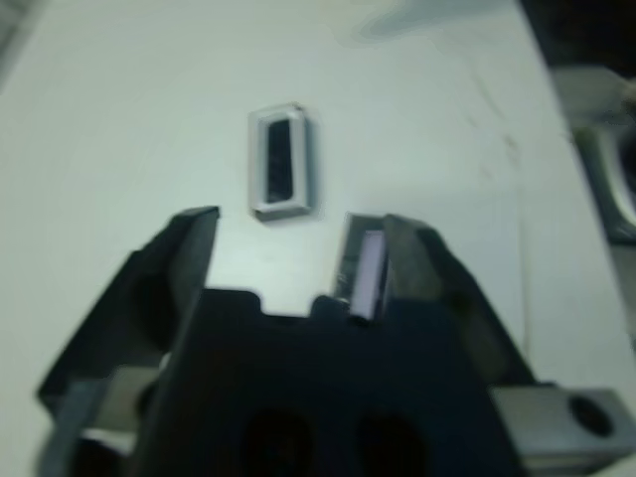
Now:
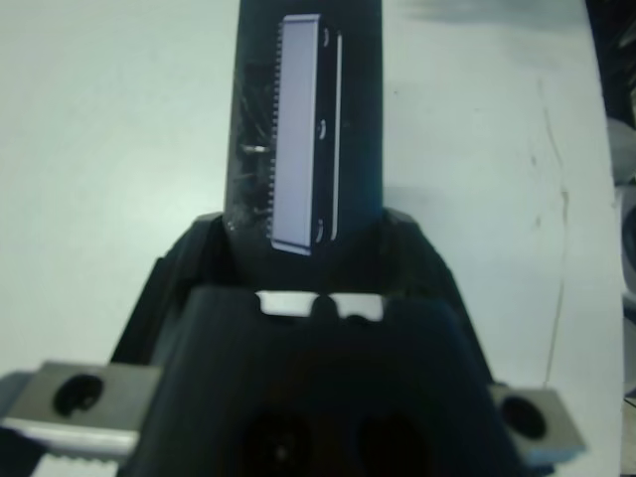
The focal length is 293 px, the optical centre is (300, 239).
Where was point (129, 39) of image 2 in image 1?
[128, 123]
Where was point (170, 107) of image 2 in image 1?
[162, 163]
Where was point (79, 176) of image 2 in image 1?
[103, 231]
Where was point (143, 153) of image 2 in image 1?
[146, 202]
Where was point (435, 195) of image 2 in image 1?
[381, 170]
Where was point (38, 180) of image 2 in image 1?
[76, 242]
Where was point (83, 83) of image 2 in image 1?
[100, 164]
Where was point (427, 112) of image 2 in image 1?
[362, 105]
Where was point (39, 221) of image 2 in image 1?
[79, 272]
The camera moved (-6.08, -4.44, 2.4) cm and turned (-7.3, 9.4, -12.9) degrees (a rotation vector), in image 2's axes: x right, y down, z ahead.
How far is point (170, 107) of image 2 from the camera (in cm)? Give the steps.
In image 1: (162, 163)
Lens distortion: small
Corrected for the turn = (162, 163) rotated by (7.3, -9.4, 12.9) degrees = (118, 72)
Disparity in x = 118 − 170 = -52 px
Pixels from centre = 118 − 300 = -182 px
Depth = (focal length × move right − pixels from centre × move ahead) / disparity = (293 × (-6.08) − (-182) × 2.4) / (-52) = (-1781.44 − (-436.8)) / (-52) = -1344.64 / (-52) = 25.9 cm
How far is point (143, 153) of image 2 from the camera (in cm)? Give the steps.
In image 1: (146, 202)
Lens distortion: small
Corrected for the turn = (146, 202) rotated by (7.3, -9.4, 12.9) degrees = (91, 112)
Disparity in x = 91 − 143 = -52 px
Pixels from centre = 91 − 300 = -209 px
Depth = (focal length × move right − pixels from centre × move ahead) / disparity = (293 × (-6.08) − (-209) × 2.4) / (-52) = (-1781.44 − (-501.6)) / (-52) = -1279.84 / (-52) = 24.6 cm
